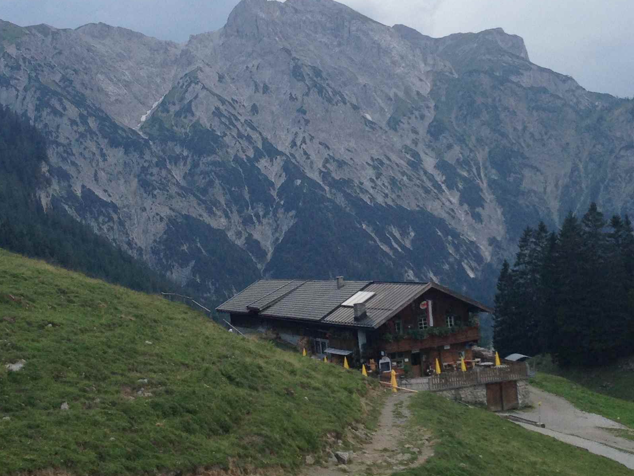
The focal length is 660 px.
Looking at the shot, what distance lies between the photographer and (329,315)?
5518cm

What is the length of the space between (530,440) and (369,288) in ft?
78.8

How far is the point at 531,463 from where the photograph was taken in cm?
3022

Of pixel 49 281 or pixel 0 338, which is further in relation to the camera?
pixel 49 281

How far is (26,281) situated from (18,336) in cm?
918

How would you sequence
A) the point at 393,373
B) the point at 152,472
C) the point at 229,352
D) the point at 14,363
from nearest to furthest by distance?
the point at 152,472 → the point at 14,363 → the point at 229,352 → the point at 393,373

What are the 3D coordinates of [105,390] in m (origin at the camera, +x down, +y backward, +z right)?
(5.59, -23.11, -7.69)

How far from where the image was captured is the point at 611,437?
141 feet

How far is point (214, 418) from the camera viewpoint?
23.9m

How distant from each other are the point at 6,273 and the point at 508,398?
36643mm

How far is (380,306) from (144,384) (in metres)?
31.0

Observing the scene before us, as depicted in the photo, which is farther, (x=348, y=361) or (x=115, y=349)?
(x=348, y=361)

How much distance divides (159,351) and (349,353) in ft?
84.6

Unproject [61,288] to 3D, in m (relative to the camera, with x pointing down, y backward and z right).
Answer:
(2.77, -34.22, -13.81)

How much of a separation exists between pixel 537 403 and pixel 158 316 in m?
32.0

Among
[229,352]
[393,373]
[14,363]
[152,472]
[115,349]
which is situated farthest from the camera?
[393,373]

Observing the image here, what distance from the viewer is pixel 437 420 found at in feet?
112

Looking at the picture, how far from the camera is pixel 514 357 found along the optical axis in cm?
5323

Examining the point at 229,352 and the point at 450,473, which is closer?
the point at 450,473

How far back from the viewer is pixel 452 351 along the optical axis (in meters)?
56.3

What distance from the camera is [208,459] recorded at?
2086 centimetres

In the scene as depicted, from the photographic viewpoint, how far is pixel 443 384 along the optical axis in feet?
156

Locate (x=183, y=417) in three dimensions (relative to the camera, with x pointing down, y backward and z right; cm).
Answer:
(644, -2295, -477)
